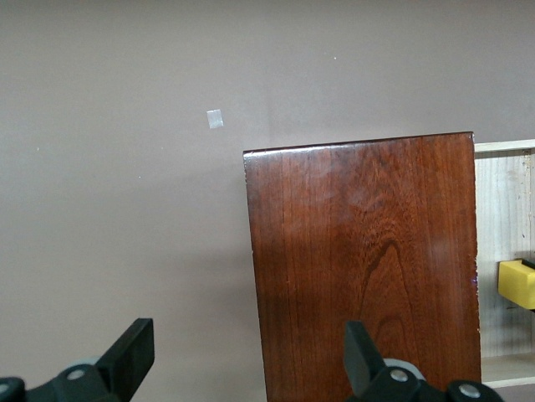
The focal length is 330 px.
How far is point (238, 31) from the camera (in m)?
0.546
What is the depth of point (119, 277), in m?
0.582
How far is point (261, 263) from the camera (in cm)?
36.7
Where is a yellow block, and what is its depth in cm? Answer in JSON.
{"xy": [515, 276], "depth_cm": 43.6}
